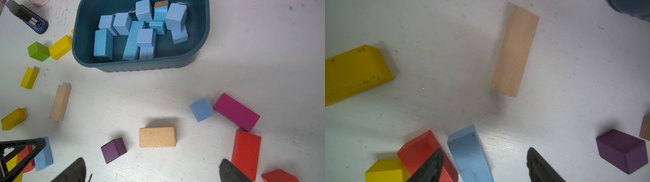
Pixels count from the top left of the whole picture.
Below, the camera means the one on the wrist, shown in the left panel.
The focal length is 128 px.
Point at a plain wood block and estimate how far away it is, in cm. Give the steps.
Pixel: (157, 137)
Edge pixels: (139, 137), (176, 136)
Size in pixels = sqrt((176 - 139)^2 + (137 - 136)^2) = 37 px
Actual size ≈ 6.1 cm
Distance from the camera = focal length * actual size / size in pixels = 128 * 6.1 / 37 = 21.1 cm
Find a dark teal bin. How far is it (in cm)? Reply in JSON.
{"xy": [200, 45], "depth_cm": 18.4}
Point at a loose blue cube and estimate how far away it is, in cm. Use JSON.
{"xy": [201, 110], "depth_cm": 21.6}
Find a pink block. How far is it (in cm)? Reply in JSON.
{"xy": [236, 111], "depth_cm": 20.3}
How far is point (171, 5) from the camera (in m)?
0.231
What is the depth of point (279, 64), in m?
0.214
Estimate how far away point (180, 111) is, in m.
0.237
